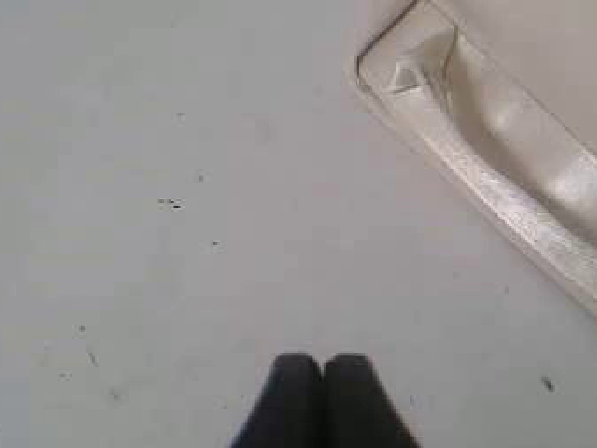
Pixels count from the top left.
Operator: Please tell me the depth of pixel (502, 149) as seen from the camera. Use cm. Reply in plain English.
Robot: Relative to the camera, pixel (502, 149) sits at a depth of 28.9 centimetres.
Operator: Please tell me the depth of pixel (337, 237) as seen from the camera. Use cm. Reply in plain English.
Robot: Relative to the camera, pixel (337, 237) sits at a depth of 29.8 centimetres.
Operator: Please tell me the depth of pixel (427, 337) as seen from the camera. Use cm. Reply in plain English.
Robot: Relative to the camera, pixel (427, 337) sits at a depth of 26.8 centimetres.
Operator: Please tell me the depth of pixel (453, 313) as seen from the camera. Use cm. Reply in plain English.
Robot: Relative to the camera, pixel (453, 313) sits at a depth of 27.4 centimetres.
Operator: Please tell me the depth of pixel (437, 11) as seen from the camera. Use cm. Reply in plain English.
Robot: Relative to the camera, pixel (437, 11) sits at a depth of 33.2 centimetres.
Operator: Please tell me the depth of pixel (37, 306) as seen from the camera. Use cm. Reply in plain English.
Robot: Relative to the camera, pixel (37, 306) sits at a depth of 28.3 centimetres.
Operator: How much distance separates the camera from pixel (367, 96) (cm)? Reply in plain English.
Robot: The distance between the camera and pixel (367, 96) comes out to 33.8 centimetres.
